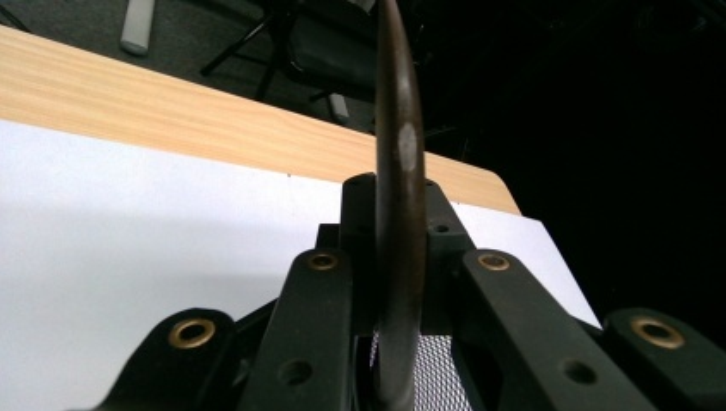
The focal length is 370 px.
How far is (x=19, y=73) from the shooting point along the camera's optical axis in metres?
0.23

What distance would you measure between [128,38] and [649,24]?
147.5 cm

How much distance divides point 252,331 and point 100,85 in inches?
10.88

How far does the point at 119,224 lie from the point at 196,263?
0.04 m

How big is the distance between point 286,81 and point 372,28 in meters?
0.47

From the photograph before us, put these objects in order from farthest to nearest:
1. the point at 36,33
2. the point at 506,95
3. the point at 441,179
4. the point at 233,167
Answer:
the point at 506,95
the point at 36,33
the point at 441,179
the point at 233,167

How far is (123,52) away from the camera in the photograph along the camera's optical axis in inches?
42.83

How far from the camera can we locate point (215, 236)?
0.23 metres

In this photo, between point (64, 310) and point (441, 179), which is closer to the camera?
point (64, 310)

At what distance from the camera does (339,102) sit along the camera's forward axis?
1.53m

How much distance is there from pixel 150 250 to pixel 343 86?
31.93 inches

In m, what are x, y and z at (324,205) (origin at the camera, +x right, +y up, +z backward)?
(-0.030, 0.000, -0.296)

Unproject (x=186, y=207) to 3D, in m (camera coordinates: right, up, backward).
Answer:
(-0.107, -0.001, -0.227)

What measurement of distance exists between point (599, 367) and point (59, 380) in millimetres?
193

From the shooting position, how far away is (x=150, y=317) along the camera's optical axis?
183mm

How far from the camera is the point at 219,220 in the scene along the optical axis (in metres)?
0.23

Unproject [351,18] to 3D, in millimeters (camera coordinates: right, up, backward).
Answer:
(-32, 542, -1077)

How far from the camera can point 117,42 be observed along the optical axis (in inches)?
43.26

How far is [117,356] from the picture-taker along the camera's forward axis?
167 mm

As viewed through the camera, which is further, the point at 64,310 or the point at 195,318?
the point at 64,310

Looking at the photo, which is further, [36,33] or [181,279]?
[36,33]

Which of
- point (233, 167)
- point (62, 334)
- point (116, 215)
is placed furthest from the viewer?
point (233, 167)

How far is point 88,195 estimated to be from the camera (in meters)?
0.20
